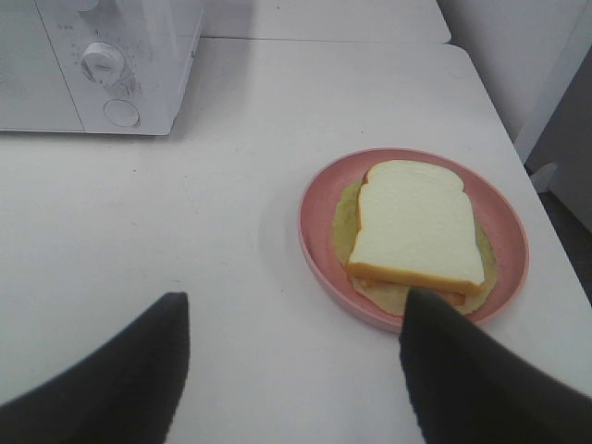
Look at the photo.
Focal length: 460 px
(1) How far must you still advance to be level with the round pink plate at (314, 242)?
Solution: Close to 0.286 meters.
(2) What's the fingertip-to-target distance if the target is the sandwich at (416, 223)?
Solution: It measures 0.296 meters.
(3) Which direction and how far sideways to align the fingertips with the round pink plate at (314, 242)?
Solution: 0.023 meters right.
